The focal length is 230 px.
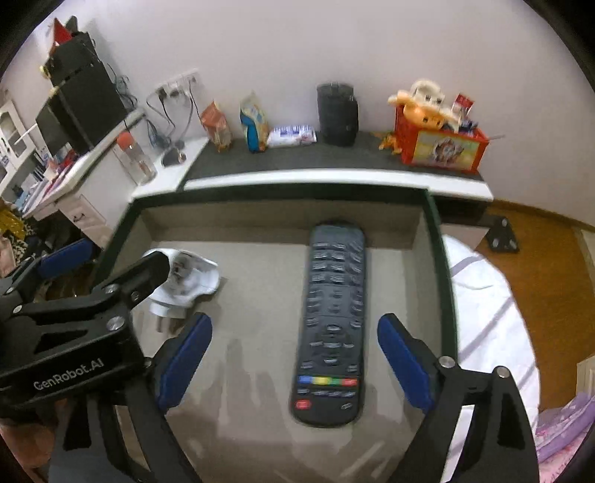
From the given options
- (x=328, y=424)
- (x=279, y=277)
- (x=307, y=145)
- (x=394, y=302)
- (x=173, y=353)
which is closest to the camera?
(x=173, y=353)

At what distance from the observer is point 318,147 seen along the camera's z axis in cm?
80.0

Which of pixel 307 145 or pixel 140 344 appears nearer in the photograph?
pixel 140 344

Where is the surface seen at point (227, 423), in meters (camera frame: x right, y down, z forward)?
(-0.048, 0.123, 0.129)

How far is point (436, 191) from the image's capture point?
61.7 centimetres

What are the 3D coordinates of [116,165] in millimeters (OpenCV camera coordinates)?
(-767, -389, 722)

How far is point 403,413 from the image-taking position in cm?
11.4

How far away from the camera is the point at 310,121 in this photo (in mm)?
850

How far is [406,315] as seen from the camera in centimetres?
15.2

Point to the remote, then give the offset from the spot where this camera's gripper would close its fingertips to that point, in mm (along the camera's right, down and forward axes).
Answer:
(331, 323), offset (24, 9, 16)

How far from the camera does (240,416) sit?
13.2cm

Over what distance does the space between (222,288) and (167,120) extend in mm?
1098

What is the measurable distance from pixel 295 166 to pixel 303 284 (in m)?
0.67

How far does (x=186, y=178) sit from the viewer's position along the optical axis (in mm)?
832

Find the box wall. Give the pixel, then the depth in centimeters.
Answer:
[433, 223], 12.9 centimeters

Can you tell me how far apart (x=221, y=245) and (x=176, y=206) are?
0.202 ft

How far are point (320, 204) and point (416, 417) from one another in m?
0.17

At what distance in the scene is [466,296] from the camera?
0.486 feet

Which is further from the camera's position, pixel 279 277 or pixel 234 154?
pixel 234 154
